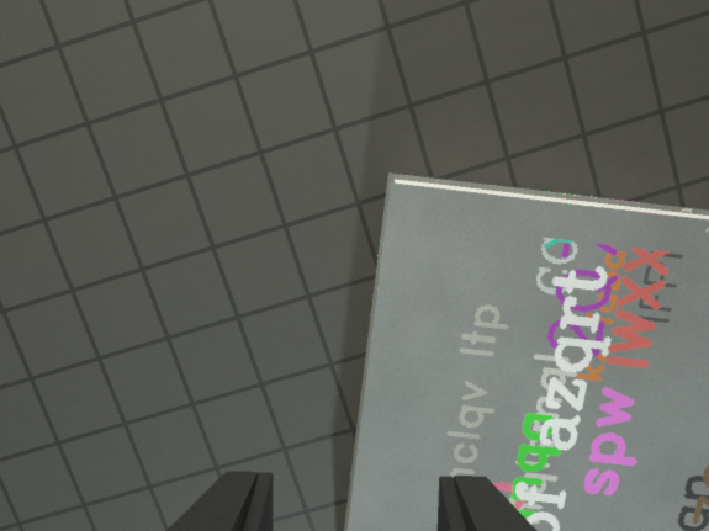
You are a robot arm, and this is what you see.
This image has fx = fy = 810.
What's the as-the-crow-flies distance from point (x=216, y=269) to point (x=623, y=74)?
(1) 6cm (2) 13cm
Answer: 2
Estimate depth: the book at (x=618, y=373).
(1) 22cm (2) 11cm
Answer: 1
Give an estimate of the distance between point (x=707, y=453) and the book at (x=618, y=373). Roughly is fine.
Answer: 4cm
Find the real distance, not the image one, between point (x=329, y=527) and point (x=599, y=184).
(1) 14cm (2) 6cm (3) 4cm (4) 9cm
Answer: 1
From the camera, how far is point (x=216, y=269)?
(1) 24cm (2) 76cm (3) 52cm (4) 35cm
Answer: 1
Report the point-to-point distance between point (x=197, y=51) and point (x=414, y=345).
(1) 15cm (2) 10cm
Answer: 2
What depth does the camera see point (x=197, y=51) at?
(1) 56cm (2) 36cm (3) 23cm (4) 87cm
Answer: 3
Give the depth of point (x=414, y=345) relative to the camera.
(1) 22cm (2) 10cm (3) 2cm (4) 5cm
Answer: 1
